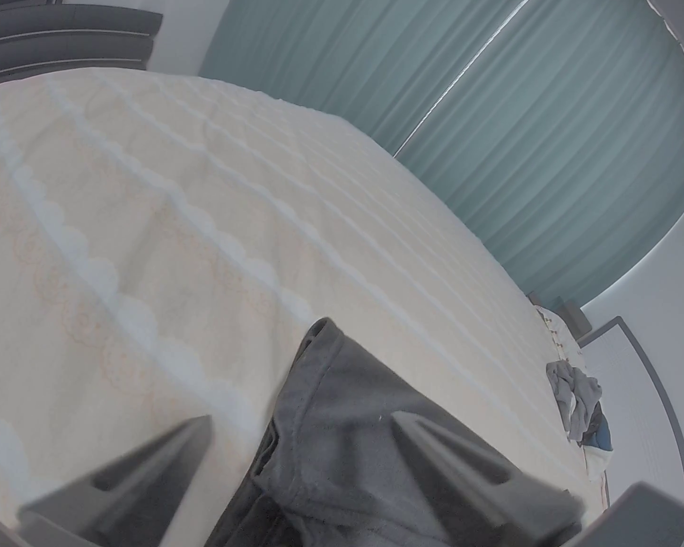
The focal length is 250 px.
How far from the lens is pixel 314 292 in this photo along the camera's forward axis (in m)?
0.169

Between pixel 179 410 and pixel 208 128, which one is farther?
pixel 208 128

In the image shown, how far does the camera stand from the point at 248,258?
15.1 centimetres

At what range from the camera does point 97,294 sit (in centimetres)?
7.6

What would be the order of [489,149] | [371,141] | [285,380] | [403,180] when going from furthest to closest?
1. [489,149]
2. [371,141]
3. [403,180]
4. [285,380]

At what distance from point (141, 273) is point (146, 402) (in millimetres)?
64

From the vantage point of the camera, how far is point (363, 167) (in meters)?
0.540

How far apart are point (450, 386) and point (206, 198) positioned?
25.8 centimetres

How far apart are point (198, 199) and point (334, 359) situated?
0.144 meters

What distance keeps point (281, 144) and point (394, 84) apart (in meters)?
1.320

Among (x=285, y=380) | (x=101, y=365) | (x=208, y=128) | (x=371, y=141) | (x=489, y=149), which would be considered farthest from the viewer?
(x=489, y=149)

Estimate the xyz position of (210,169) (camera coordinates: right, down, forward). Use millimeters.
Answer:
(-110, -93, 186)

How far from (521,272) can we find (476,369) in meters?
1.642

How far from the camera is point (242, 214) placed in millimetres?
174

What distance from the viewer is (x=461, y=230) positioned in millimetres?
929

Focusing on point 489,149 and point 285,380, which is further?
point 489,149

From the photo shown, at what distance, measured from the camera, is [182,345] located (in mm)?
92

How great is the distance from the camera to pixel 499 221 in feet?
4.639

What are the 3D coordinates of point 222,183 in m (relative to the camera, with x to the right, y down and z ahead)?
(-0.096, -0.076, 0.183)

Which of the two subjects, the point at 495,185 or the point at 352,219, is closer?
the point at 352,219

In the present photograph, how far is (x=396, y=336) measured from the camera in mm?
198

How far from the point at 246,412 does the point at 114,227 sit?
4.78 inches

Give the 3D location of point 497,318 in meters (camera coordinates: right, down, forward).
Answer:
(0.318, 0.084, 0.459)
